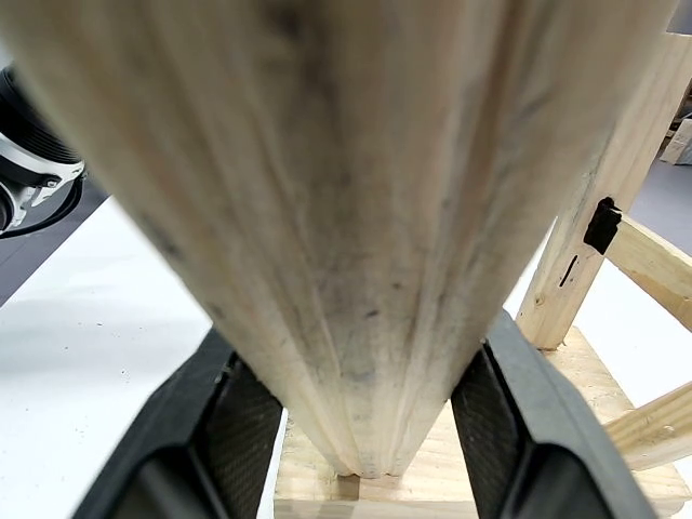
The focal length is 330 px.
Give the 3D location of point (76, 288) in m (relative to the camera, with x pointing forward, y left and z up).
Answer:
(0.308, 0.266, -0.012)

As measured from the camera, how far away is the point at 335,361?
6.1cm

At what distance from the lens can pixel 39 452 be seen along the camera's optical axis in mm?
194

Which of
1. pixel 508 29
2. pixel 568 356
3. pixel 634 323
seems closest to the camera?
pixel 508 29

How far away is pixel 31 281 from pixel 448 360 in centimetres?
40.9

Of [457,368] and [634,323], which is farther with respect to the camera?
[634,323]

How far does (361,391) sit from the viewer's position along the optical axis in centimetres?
6.7

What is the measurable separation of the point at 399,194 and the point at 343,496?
0.445 feet

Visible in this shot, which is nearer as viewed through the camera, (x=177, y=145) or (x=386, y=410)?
(x=177, y=145)

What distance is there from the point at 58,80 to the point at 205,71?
0.045ft

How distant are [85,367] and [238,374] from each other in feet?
0.849

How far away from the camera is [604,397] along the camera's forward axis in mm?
229

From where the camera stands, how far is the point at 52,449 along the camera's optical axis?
0.196 meters

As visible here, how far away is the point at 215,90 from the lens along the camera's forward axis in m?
0.032

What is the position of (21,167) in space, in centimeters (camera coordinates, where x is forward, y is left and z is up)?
(21.8, 22.9, 7.3)

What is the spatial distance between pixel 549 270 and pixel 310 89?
226 mm

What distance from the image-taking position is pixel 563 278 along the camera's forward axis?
0.217 metres

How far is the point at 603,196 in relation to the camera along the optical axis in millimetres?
189

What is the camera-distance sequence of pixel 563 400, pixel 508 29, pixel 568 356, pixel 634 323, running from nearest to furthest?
pixel 508 29 < pixel 563 400 < pixel 568 356 < pixel 634 323

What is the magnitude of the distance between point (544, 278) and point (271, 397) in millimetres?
207

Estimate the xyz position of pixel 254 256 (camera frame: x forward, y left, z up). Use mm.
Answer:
(46, 15, 3)

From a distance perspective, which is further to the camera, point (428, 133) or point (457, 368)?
point (457, 368)

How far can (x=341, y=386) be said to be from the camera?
0.066m
